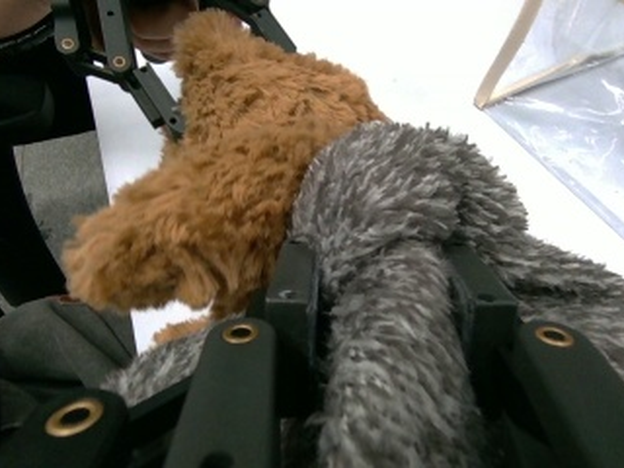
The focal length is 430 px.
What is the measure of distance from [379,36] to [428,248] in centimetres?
39.3

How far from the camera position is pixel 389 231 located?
0.269 ft

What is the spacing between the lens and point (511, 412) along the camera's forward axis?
0.06m

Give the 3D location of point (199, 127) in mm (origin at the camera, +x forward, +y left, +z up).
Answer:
(173, 45, 43)

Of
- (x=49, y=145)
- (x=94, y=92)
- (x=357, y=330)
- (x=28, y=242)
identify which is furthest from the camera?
(x=49, y=145)

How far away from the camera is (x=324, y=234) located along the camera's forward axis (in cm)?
8.9

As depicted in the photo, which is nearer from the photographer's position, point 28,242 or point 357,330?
point 357,330

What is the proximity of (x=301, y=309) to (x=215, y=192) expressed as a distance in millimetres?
76

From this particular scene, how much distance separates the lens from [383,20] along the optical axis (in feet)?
1.43

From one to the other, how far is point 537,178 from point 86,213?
52.42 inches

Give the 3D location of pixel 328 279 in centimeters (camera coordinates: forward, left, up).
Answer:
(8.4, -0.3, -0.9)

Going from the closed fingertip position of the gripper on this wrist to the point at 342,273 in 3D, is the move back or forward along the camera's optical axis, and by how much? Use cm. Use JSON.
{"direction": "back", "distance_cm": 3.0}

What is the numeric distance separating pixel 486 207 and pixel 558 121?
0.27 m

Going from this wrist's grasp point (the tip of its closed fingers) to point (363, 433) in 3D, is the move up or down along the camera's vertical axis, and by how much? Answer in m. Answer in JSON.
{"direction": "down", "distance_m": 0.020}

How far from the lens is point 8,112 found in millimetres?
356

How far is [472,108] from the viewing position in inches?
13.10

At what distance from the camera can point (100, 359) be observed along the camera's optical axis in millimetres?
341

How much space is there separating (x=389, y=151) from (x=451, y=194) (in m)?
0.02

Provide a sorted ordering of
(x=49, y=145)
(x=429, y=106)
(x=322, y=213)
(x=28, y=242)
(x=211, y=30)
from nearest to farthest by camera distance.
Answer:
(x=322, y=213)
(x=211, y=30)
(x=429, y=106)
(x=28, y=242)
(x=49, y=145)

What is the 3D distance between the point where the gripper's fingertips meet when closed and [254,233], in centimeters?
4.0

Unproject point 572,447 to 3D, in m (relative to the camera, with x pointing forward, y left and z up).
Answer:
(0.047, -0.030, -0.024)

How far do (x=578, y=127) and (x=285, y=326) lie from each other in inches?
12.63

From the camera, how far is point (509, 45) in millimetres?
278

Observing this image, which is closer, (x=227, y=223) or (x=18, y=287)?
(x=227, y=223)

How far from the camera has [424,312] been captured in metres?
0.07

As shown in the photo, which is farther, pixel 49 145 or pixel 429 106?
pixel 49 145

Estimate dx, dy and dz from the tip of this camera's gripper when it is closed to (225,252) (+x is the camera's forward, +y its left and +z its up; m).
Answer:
(0.019, 0.040, 0.001)
